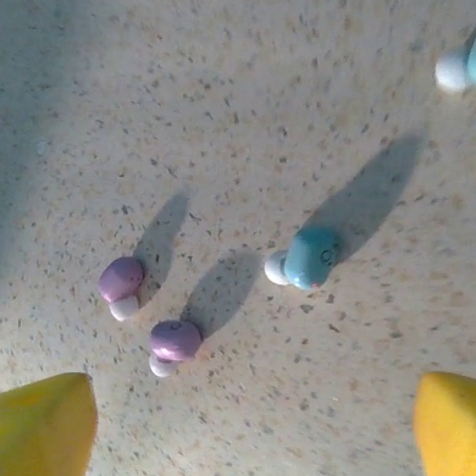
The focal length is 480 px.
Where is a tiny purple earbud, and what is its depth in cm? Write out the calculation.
Pixel: (121, 277)
Edge pixels: (114, 318), (124, 258)
Apparent size = √((124 - 114)² + (318 - 258)²) = 61 px
True size ≈ 2.6 cm
Depth = focal length · true size / apparent size = 480 · 2.6 / 61 = 20.5 cm
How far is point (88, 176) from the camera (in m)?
0.233
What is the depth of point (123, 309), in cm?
20.4
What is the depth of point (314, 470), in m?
0.166
